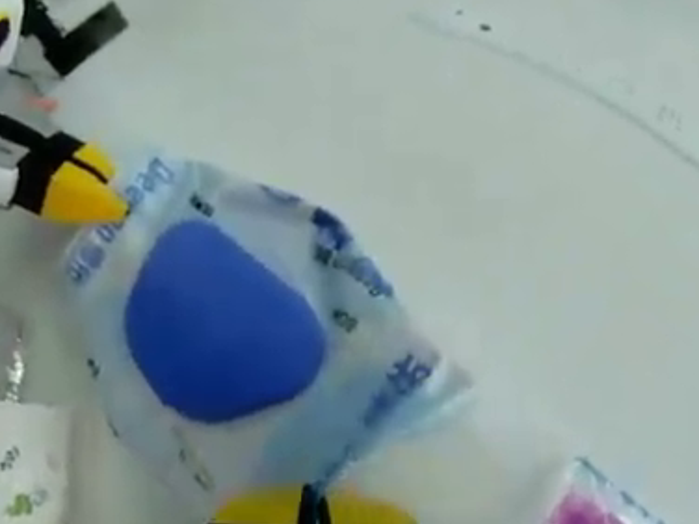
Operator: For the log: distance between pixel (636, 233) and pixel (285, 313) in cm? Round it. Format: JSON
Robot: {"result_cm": 17}
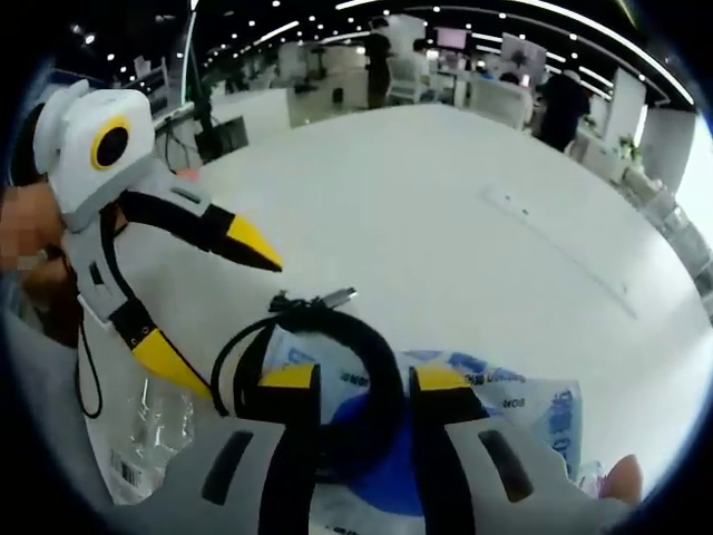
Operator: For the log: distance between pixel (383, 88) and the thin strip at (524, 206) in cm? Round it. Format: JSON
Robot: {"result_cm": 319}
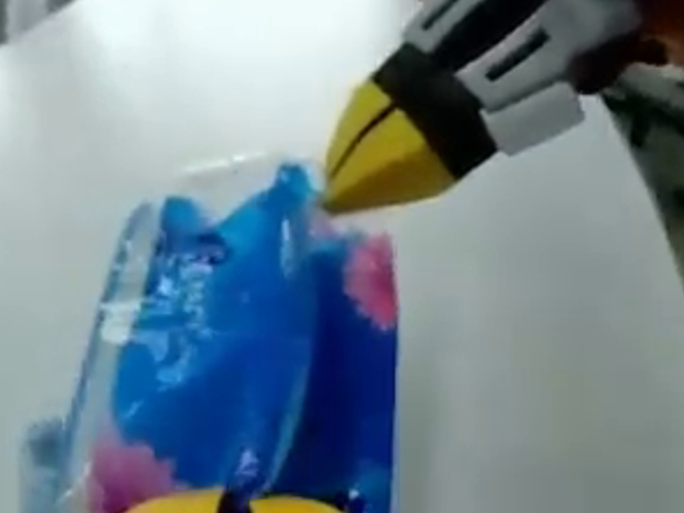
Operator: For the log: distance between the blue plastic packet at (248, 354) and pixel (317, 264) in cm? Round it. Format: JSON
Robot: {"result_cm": 4}
